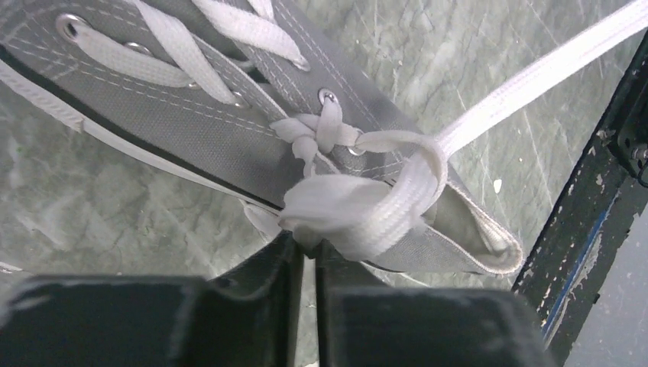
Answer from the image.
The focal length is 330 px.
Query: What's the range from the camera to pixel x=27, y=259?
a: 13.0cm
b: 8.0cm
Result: a
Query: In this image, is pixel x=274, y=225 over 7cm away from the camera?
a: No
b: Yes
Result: b
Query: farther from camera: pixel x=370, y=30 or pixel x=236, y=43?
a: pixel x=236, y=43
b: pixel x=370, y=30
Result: b
